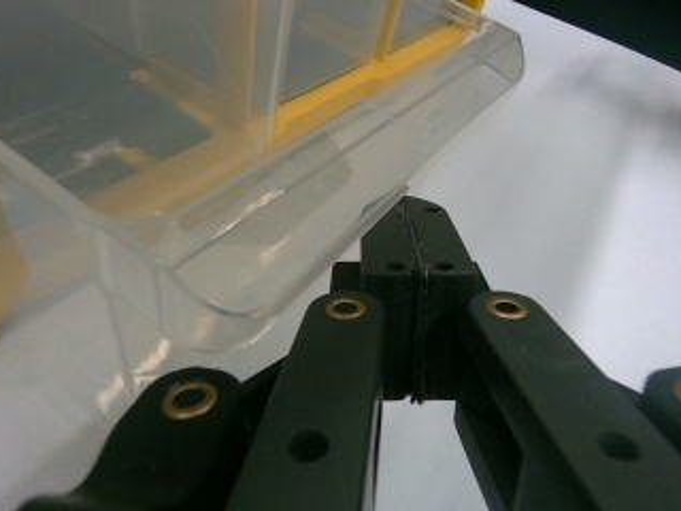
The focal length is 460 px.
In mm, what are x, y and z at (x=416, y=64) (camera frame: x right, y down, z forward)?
(50, -124, 299)

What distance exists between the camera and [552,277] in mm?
215

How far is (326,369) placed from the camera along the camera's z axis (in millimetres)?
65

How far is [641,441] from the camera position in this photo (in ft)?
0.161

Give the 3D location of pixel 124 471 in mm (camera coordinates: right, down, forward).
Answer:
(-23, 23, 51)

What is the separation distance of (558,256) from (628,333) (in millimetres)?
49

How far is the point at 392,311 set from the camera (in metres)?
0.087

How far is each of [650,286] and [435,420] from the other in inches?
5.96

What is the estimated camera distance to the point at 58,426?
0.429ft

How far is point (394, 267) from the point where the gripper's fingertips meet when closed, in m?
0.018

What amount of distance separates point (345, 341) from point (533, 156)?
26.9cm

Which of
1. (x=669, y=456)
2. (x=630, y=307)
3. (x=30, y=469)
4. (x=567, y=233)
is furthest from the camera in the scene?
(x=567, y=233)

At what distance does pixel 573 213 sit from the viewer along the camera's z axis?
25.7 centimetres

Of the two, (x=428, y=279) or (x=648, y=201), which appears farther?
(x=648, y=201)

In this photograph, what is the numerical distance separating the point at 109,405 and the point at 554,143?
1.002 feet

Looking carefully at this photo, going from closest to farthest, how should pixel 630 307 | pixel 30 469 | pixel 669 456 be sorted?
pixel 669 456 < pixel 30 469 < pixel 630 307

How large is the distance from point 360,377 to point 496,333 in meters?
0.024

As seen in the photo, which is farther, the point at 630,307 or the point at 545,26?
the point at 545,26

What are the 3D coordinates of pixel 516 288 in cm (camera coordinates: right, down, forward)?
(8.0, 1.5, 20.5)

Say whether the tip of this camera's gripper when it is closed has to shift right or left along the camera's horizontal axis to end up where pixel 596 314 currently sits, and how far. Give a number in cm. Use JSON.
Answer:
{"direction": "right", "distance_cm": 10.6}

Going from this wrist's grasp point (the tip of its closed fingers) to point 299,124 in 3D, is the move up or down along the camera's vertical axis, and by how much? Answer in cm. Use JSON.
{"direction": "up", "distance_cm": 5.9}

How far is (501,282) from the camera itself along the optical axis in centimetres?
20.6

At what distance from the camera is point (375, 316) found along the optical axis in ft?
0.251

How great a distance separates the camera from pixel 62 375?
141 mm

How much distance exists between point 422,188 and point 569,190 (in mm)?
101

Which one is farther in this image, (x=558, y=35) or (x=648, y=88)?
(x=558, y=35)

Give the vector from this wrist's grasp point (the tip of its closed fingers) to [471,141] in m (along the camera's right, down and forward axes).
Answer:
(0.073, -0.069, 0.185)
